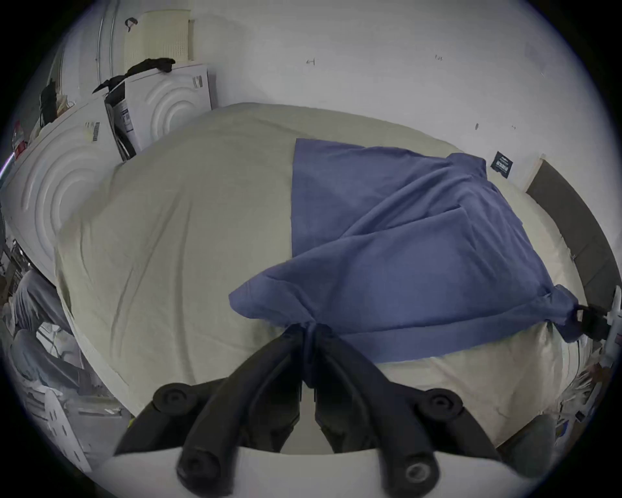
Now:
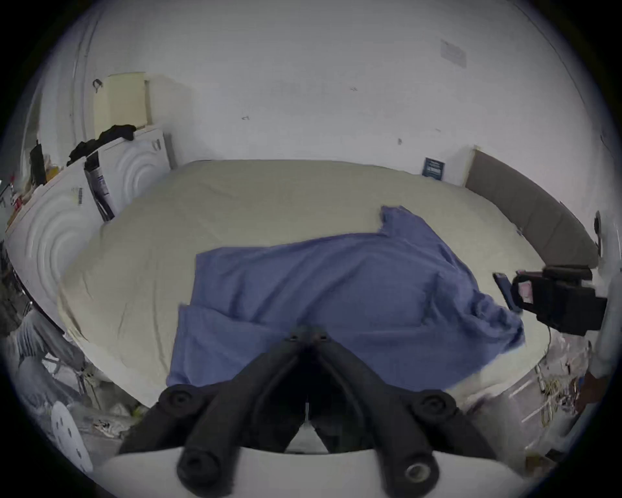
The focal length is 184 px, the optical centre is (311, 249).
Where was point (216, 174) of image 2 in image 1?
[273, 114]
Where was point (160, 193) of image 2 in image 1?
[200, 127]
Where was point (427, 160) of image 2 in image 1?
[498, 154]
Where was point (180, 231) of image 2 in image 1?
[230, 167]
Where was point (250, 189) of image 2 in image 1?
[327, 133]
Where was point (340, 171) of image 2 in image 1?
[421, 139]
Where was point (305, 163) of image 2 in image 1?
[378, 122]
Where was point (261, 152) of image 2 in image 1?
[323, 103]
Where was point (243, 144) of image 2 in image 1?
[303, 90]
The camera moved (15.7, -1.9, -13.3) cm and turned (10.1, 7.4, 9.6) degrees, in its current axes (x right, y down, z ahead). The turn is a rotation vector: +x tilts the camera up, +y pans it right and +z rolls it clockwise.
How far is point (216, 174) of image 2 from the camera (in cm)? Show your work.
In image 1: (273, 114)
Lens distortion: too large to triangulate
Depth ≈ 75.9 cm
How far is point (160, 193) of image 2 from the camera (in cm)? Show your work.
In image 1: (200, 127)
Lens distortion: too large to triangulate
Depth ≈ 61.6 cm
